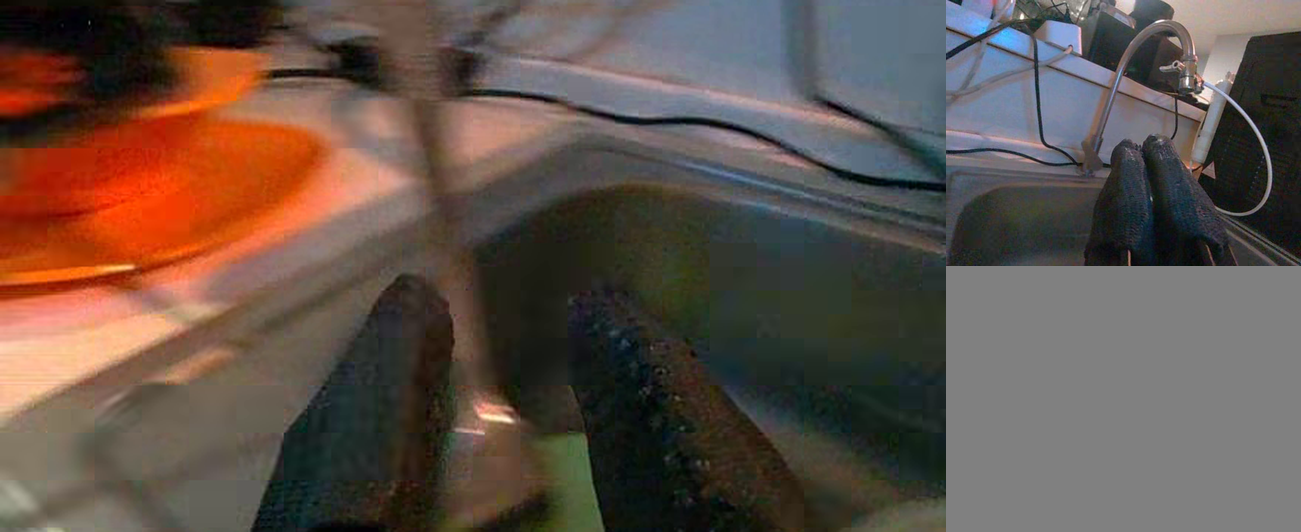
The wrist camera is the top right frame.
Q1. Which of pixel <1005, 176> and the faucet @ <1120, 74> is the camera farther from?
A1. faucet @ <1120, 74>

Q2. Depth of pixel <1171, 191> from the viewer in mm?
A2. 64

Q3. closer one? pixel <1007, 180> / pixel <1184, 219>
A3. pixel <1184, 219>

Q4. Estimate depth: pixel <1008, 43>. Use mm.
A4. 380

